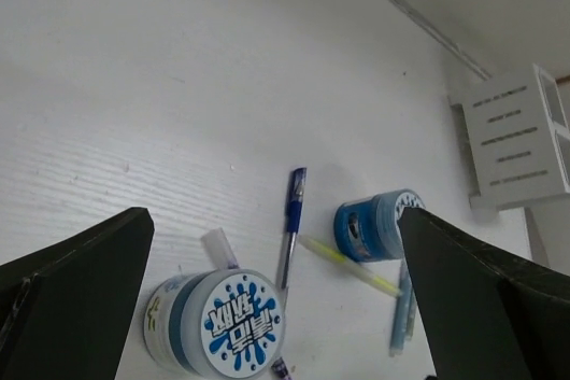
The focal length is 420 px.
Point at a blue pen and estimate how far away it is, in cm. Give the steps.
Position in the image: (296, 187)
Edge pixels: (282, 291), (299, 168)
Size in the image = sqrt((299 - 282)^2 + (291 - 168)^2) = 124 px
Real size ≈ 11.3 cm
Distance from the camera = focal length * real size / size in the image = 420 * 11.3 / 124 = 38.3 cm
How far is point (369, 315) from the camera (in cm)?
42.2
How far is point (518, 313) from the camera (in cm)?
7.4
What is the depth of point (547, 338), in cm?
6.5
